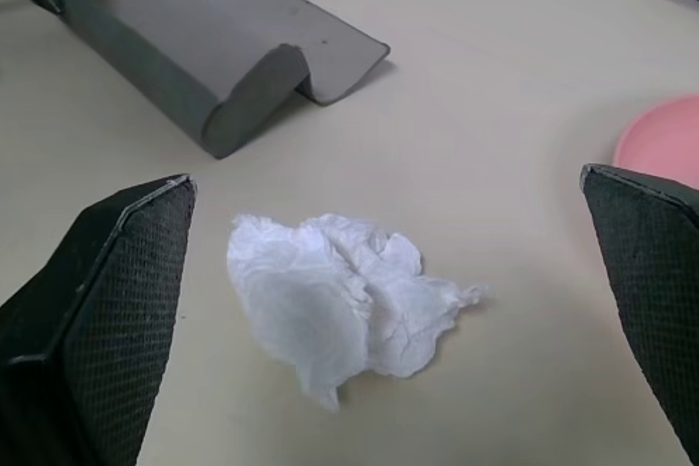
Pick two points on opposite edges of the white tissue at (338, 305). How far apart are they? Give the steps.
Real span ≈ 7.3 cm
Opposite edges: (232, 237), (428, 362)
Apparent span = √((428 − 232)² + (362 − 237)²) = 232 px
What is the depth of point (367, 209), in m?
0.226
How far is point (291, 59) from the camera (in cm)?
25.2
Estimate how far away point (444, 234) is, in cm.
21.8
